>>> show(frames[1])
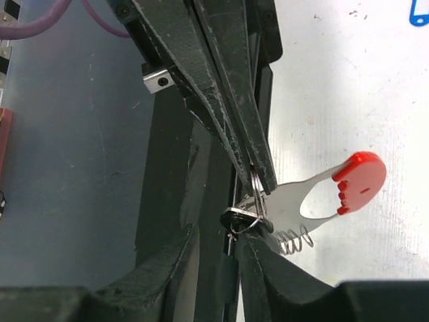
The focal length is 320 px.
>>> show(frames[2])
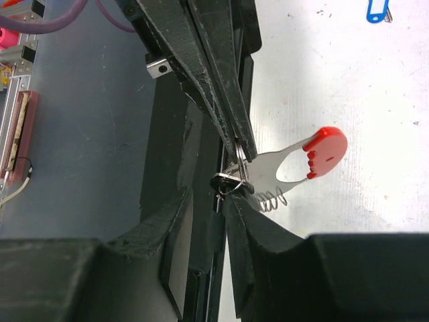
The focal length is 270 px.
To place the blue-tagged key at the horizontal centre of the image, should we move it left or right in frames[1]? left
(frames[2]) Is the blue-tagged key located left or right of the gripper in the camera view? right
